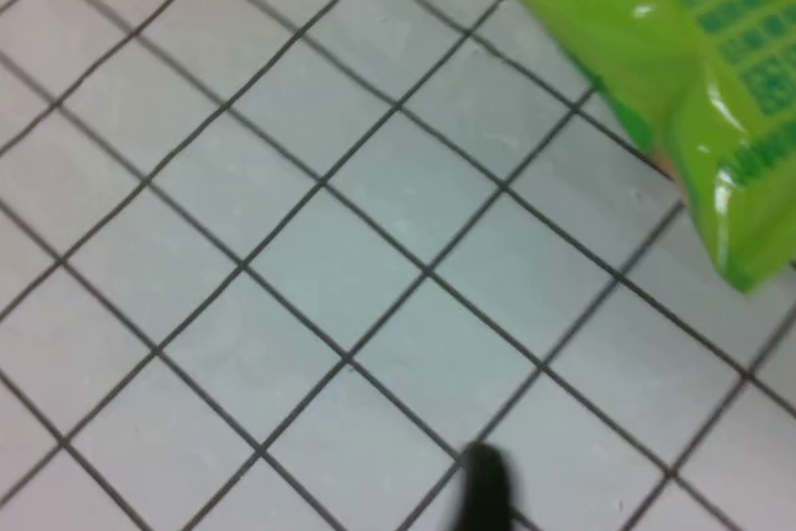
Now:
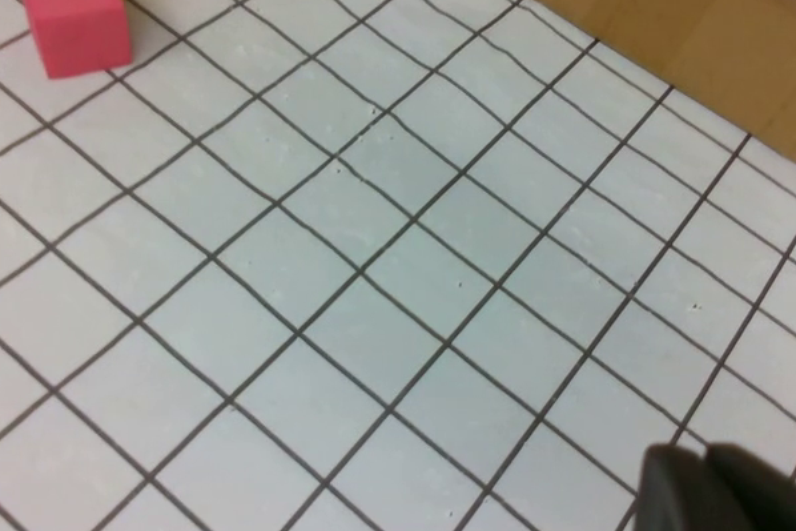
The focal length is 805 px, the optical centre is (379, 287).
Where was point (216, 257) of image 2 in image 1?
[327, 181]
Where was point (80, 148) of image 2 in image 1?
[171, 58]
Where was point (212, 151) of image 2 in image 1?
[319, 44]
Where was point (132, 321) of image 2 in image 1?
[236, 266]
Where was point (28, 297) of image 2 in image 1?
[126, 243]
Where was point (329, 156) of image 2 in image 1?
[463, 34]
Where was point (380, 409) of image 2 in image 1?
[528, 362]
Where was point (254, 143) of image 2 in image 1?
[370, 27]
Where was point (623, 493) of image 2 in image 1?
out of view
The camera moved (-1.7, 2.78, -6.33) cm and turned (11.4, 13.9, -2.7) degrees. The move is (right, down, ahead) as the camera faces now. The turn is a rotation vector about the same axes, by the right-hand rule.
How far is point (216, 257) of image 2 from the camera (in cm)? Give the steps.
Same point in image 1: (327, 181)
Lens distortion: small
Without the rotation = (327, 181) rotated by (-11.4, -13.9, 2.7) degrees = (126, 334)
Parallax in x = 126 - 216 = -90 px
Pixels from centre = 126 - 379 = -253 px
Depth = (focal length * move right - pixels from centre * move ahead) / parallax = (805 * (-1.7) - (-253) * (-6.33)) / (-90) = (-1368.5 - 1601.49) / (-90) = -2969.99 / (-90) = 33.0 cm
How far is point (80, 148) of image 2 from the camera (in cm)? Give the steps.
Same point in image 1: (171, 58)
Lens distortion: small
Without the rotation = (171, 58) rotated by (-11.4, -13.9, 2.7) degrees = (-35, 196)
Parallax in x = -35 - 80 = -115 px
Pixels from centre = -35 - 379 = -414 px
Depth = (focal length * move right - pixels from centre * move ahead) / parallax = (805 * (-1.7) - (-414) * (-6.33)) / (-115) = (-1368.5 - 2620.62) / (-115) = -3989.12 / (-115) = 34.7 cm
